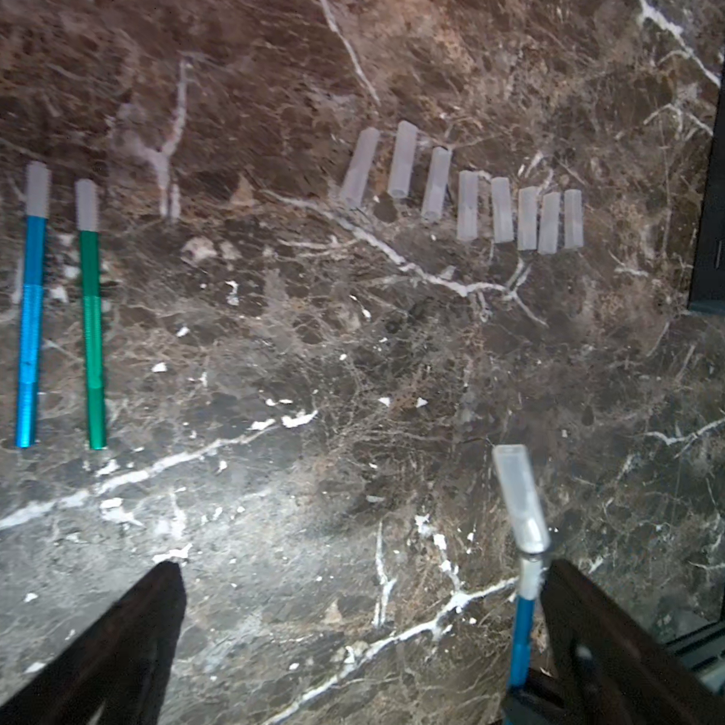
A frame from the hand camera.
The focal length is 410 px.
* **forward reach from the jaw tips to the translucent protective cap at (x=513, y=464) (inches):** 2.4
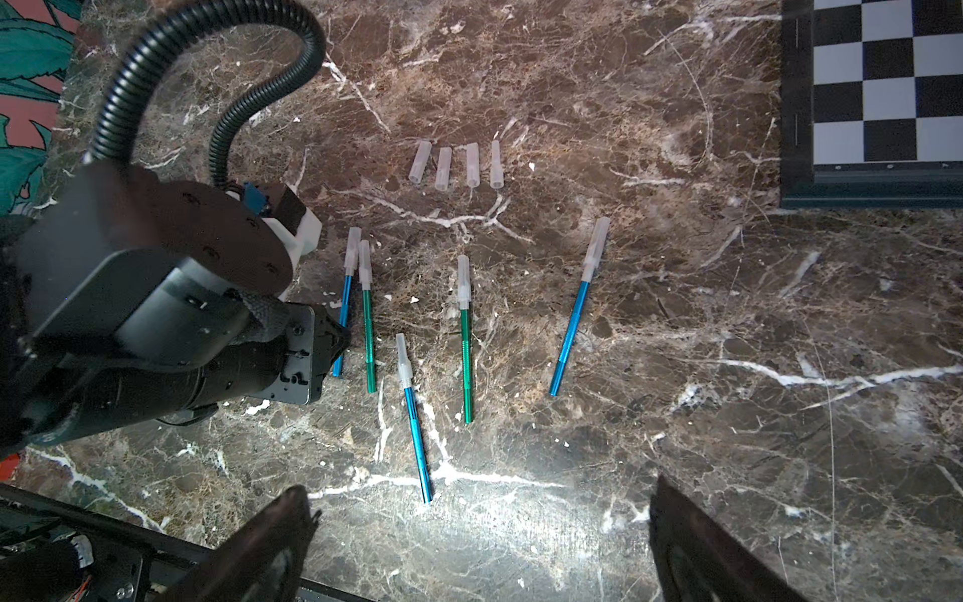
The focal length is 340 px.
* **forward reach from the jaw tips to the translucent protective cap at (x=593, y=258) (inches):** 8.3
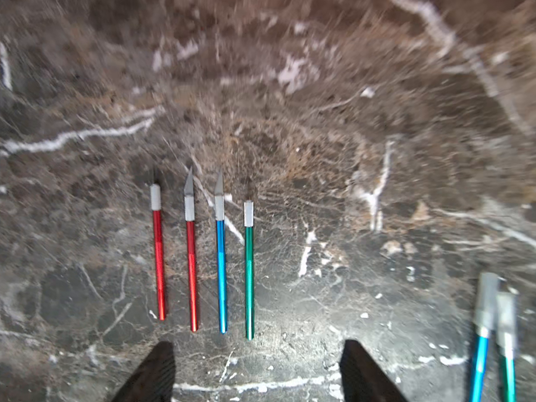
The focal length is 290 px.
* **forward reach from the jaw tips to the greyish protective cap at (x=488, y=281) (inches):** 4.4
